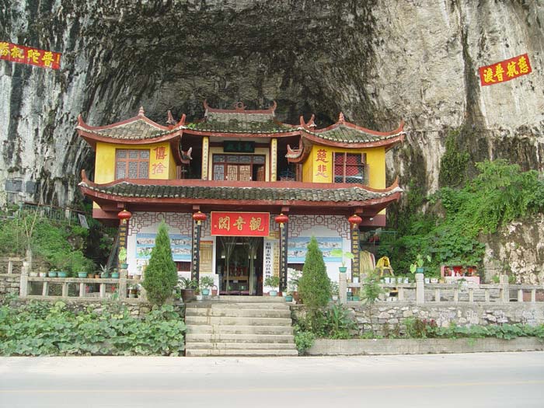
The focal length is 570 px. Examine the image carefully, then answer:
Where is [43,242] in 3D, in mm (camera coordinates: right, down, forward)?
(-6972, 1188, 17281)

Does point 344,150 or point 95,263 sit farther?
point 95,263

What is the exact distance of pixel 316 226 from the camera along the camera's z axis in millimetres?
16547

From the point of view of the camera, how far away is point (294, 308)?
12.9 meters

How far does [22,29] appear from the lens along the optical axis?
18.7 meters

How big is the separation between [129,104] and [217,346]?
13.9m

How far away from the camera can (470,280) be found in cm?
1762

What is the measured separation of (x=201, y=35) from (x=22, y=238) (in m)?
9.80

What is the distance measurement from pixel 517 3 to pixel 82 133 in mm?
14329

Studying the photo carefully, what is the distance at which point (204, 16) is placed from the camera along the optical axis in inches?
798

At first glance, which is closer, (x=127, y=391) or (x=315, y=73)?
(x=127, y=391)

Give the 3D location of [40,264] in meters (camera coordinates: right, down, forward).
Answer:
(-6.68, 1.75, 16.28)

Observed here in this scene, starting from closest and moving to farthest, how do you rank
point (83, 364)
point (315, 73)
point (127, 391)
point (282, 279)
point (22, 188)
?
point (127, 391), point (83, 364), point (282, 279), point (22, 188), point (315, 73)

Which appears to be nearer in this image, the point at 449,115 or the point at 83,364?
the point at 83,364

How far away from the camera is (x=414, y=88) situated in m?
20.5

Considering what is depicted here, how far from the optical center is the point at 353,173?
17.6 m

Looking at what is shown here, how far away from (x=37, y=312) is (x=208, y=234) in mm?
5360

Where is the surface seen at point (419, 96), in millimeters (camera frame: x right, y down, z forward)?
(5336, -3886, 20484)

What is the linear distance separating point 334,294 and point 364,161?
18.2 feet

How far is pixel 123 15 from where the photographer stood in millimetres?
19531

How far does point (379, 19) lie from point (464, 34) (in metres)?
2.93

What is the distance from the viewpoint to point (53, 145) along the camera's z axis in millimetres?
19766

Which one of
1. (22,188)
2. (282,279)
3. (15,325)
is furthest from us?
(22,188)
